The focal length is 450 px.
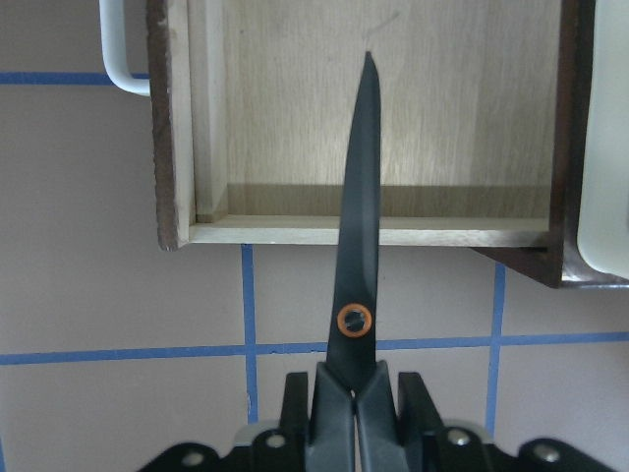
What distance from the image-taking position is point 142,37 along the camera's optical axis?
1.217ft

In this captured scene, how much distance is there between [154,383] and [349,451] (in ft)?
1.143

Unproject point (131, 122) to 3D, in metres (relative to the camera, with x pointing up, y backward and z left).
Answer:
(0.095, -0.382, 0.158)

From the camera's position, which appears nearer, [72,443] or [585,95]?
[585,95]

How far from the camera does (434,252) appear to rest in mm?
425

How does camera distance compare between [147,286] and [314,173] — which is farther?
[147,286]

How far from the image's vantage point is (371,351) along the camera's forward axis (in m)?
0.139

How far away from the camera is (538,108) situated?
0.277 m

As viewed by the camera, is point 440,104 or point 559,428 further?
point 559,428

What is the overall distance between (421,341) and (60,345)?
13.17 inches

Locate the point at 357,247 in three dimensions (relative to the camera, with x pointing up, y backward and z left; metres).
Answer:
(-0.004, -0.140, -0.012)

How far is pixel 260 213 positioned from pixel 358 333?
16.4 centimetres

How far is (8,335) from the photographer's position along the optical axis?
40.6 cm

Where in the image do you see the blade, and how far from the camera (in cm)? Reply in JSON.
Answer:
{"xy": [359, 216], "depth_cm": 14.1}

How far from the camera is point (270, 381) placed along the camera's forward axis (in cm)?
43.5

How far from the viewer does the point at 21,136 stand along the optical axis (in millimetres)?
377

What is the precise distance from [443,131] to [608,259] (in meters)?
0.119

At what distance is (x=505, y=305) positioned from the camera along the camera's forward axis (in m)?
0.440
